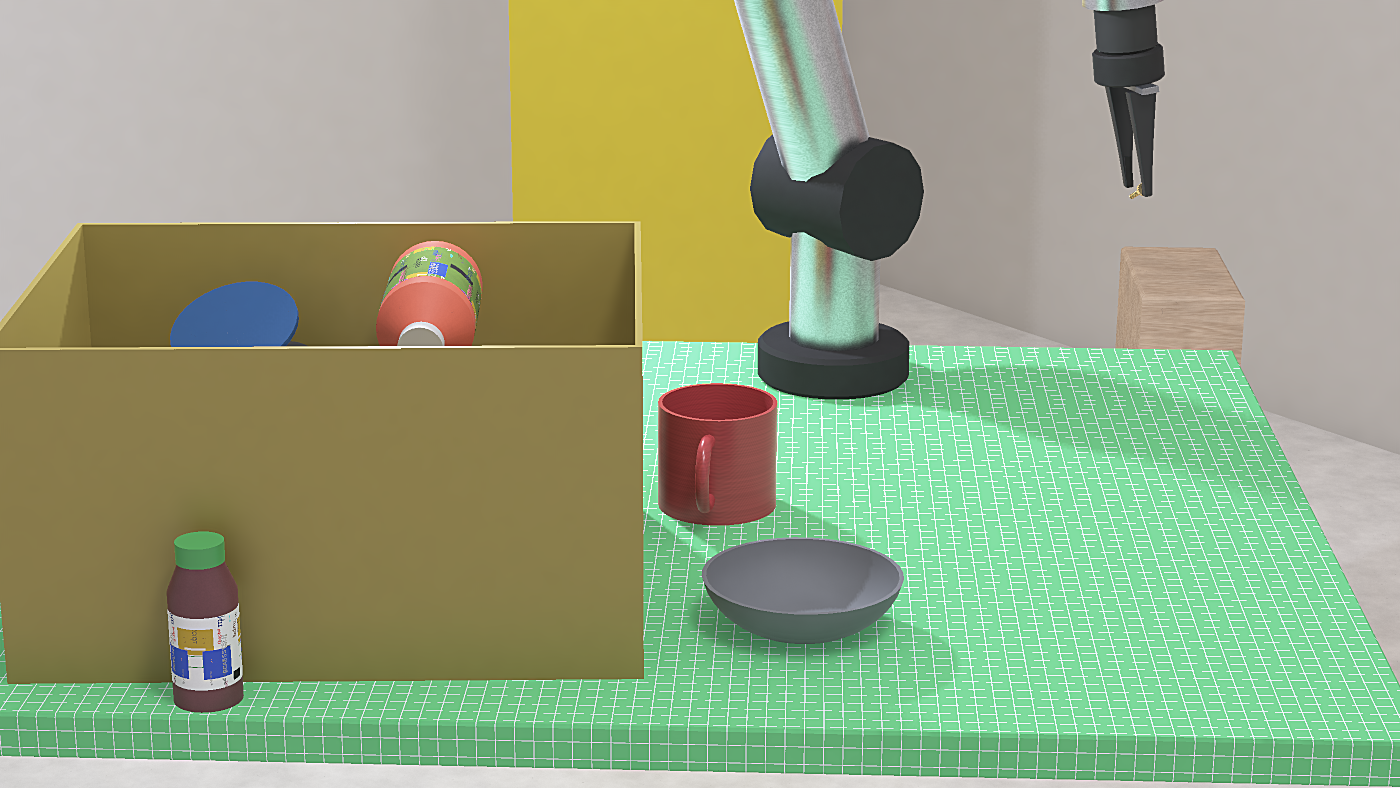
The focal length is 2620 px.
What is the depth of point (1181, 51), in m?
4.399
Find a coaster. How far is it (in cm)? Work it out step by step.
Location: (238, 318)
Edge pixels: (180, 314), (298, 314)
Size in pixels = 298 - 180 = 118 px
Physical size ≈ 8.6 cm
Depth = focal length · physical size / size in pixels = 2620 · 8.6 / 118 = 190.9 cm
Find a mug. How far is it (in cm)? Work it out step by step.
Location: (717, 453)
Edge pixels: (658, 454), (776, 454)
Size in pixels = 776 - 658 = 118 px
Physical size ≈ 8.6 cm
Depth = focal length · physical size / size in pixels = 2620 · 8.6 / 118 = 190.9 cm
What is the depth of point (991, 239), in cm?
485.3
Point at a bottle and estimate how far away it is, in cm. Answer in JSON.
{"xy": [431, 298], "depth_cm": 172.1}
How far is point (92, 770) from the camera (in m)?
3.129
